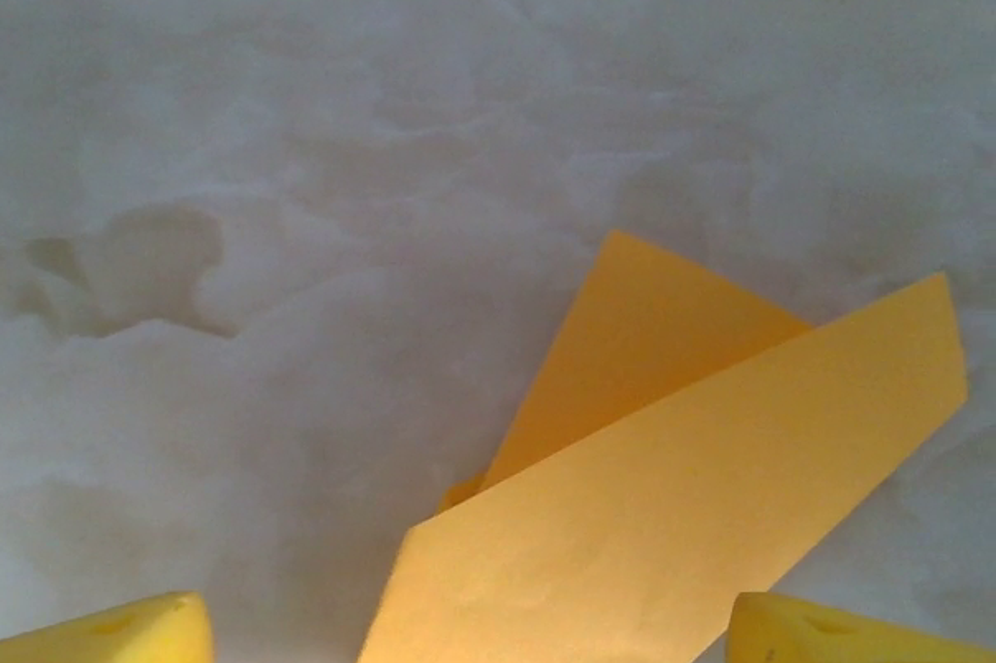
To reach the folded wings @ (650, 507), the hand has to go right.
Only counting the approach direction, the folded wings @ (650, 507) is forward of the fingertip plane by 20 millimetres.
